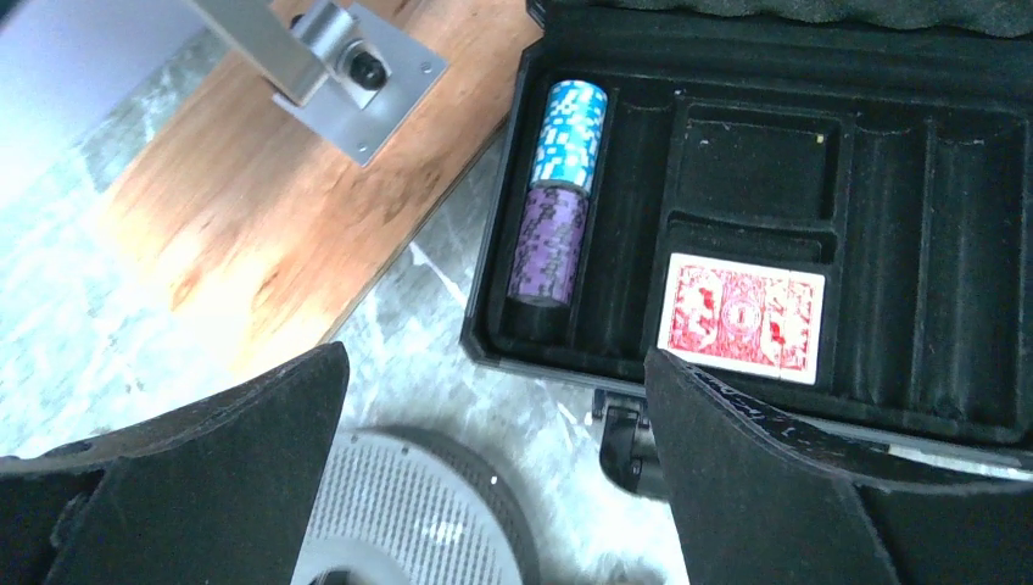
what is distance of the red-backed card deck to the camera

313 millimeters

